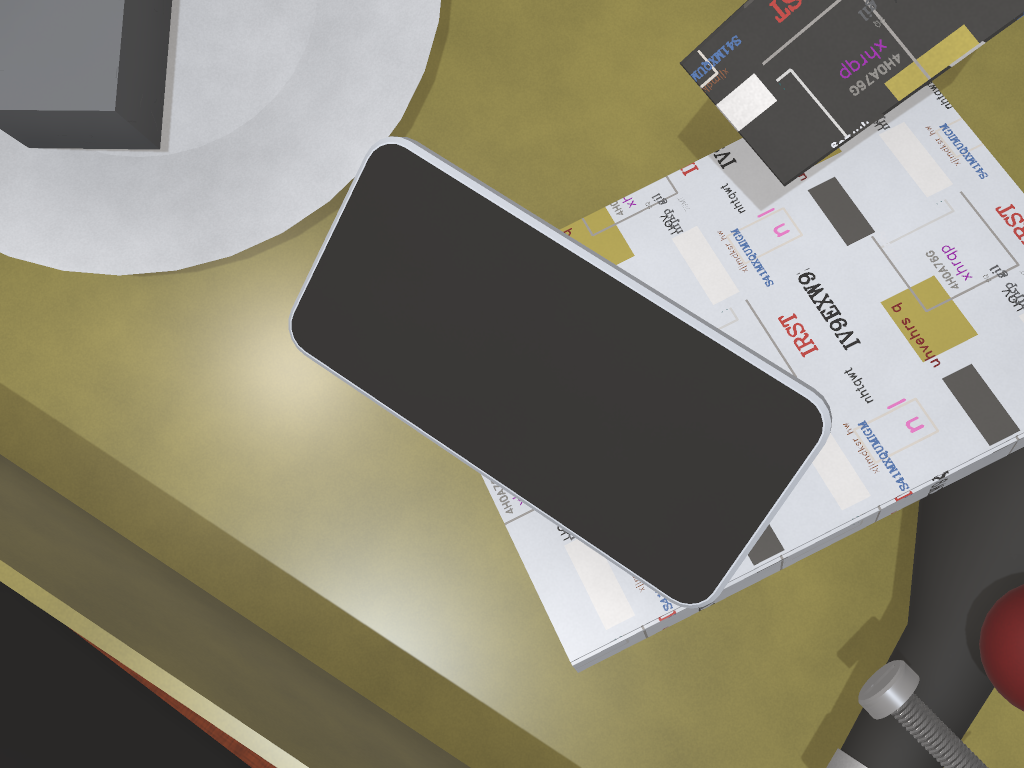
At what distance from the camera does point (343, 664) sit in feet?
1.323

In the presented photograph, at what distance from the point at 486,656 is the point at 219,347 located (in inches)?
5.85

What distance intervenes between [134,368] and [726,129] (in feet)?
0.780

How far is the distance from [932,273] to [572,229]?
11.6cm

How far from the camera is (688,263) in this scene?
1.214ft

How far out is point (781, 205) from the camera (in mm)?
372

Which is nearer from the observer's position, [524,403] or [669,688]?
[524,403]

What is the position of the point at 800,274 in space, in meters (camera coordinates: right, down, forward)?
(0.092, -0.035, 0.361)

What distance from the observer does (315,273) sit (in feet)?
1.107

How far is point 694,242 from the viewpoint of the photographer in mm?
373

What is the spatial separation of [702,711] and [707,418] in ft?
0.472

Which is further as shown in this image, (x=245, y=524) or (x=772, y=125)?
(x=245, y=524)

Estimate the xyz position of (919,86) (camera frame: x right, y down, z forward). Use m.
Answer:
(0.091, -0.066, 0.252)

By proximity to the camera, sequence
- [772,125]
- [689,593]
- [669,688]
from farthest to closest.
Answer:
1. [669,688]
2. [689,593]
3. [772,125]

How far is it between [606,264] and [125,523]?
0.686ft

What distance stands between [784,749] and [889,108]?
241 mm

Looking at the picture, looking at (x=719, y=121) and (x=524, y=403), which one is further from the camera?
(x=719, y=121)

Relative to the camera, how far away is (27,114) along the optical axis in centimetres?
38.1

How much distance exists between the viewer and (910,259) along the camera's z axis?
357 millimetres

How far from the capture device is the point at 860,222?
365 mm

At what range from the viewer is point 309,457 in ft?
1.351

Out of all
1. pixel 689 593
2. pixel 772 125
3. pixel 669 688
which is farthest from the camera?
pixel 669 688

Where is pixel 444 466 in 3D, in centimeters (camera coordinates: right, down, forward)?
(-2.5, 3.0, 41.2)
